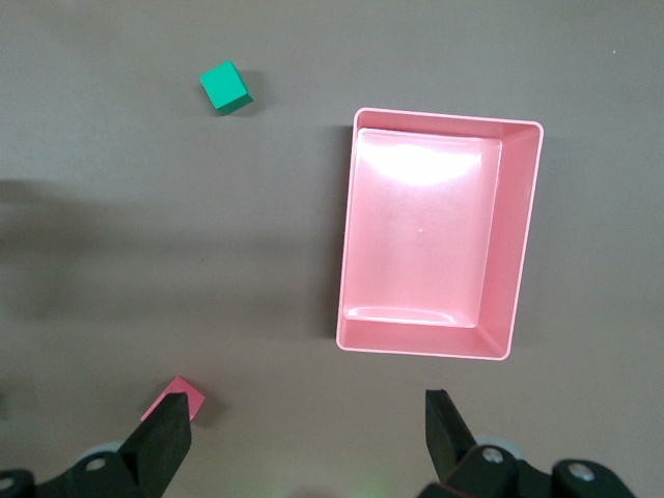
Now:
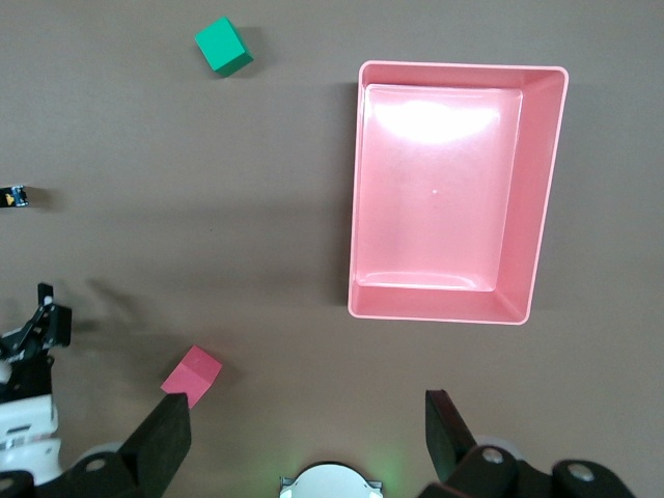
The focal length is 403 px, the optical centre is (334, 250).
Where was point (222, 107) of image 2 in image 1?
[221, 143]
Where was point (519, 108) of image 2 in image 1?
[499, 156]
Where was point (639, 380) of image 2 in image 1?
[614, 418]
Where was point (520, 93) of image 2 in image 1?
[500, 143]
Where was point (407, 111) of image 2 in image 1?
[396, 154]
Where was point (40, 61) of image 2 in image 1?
[46, 92]
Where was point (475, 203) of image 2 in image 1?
[459, 243]
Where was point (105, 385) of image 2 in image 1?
[80, 417]
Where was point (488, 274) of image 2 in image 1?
[470, 311]
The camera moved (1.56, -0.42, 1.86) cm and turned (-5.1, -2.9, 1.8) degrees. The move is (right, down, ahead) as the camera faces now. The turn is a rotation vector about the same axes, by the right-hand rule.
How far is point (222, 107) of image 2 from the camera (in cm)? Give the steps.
Match in image 1: (221, 143)
Lens distortion: small
Corrected for the turn = (221, 143) rotated by (5.1, 2.9, -1.8) degrees = (236, 109)
Disparity in x = 236 - 222 = 14 px
Pixels from centre = 236 - 334 = -98 px
Depth = (focal length × move right - pixels from centre × move ahead) / disparity = (403 × 1.56 - (-98) × 1.86) / 14 = (628.68 - (-182.28)) / 14 = 810.96 / 14 = 57.9 cm
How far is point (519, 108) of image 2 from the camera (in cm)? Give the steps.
Match in image 1: (499, 156)
Lens distortion: small
Corrected for the turn = (499, 156) rotated by (5.1, 2.9, -1.8) degrees = (524, 109)
Disparity in x = 524 - 519 = 5 px, too small to triangulate
Estimated depth ≈ 56.2 cm
